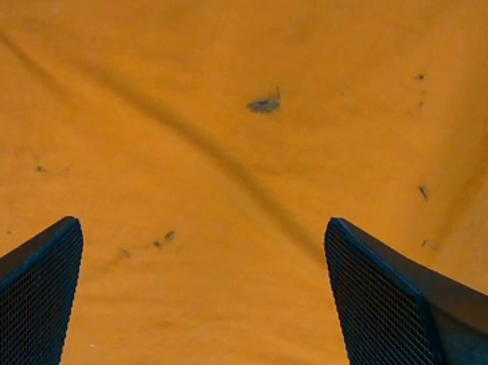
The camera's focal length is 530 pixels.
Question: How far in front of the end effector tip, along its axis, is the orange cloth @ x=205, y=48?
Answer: 161 mm

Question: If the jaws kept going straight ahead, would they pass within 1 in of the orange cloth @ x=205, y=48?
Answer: no

